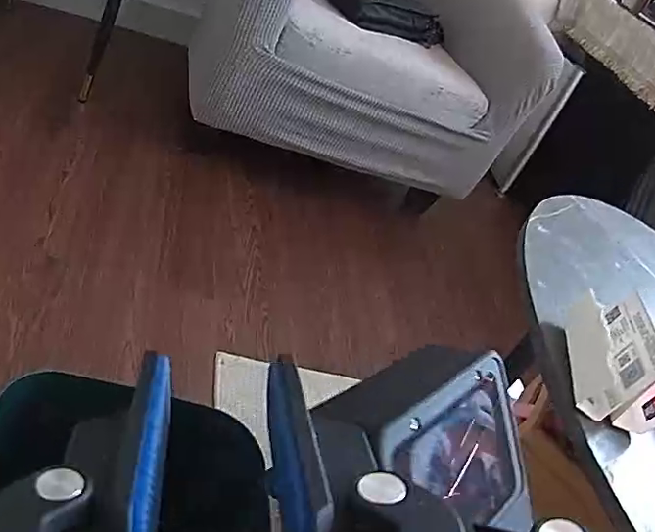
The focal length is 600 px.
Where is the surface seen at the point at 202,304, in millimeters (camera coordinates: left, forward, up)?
(199, 949, -63)

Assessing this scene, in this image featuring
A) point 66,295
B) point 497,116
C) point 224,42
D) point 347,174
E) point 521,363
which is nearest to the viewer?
point 521,363

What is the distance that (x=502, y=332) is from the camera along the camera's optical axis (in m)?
1.29

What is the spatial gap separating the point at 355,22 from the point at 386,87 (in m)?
0.19

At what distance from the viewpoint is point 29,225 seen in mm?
888

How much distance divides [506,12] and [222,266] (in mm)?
831

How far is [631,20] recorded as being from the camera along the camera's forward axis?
4.738 ft

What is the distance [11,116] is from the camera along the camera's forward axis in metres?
1.06

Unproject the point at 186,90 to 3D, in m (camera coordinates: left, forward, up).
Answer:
(0.346, 1.431, 0.440)

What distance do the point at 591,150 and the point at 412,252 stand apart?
81.4 cm

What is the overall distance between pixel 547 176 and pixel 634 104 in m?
0.37

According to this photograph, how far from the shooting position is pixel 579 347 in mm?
312

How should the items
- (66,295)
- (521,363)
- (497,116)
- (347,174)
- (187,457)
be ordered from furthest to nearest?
(347,174), (497,116), (66,295), (521,363), (187,457)

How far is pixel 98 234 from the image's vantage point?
952 millimetres

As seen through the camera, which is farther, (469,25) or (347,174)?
(347,174)

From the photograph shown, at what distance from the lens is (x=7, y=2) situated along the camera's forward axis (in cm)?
136.0

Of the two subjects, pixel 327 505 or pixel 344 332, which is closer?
pixel 327 505

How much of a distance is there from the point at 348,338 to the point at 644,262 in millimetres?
618

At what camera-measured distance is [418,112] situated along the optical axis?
3.859 feet

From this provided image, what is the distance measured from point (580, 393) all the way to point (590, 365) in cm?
1.6

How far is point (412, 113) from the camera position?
1.17m

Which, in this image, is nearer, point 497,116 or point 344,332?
point 344,332

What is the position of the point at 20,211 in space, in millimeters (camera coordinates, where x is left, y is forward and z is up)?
(505, 900, 86)
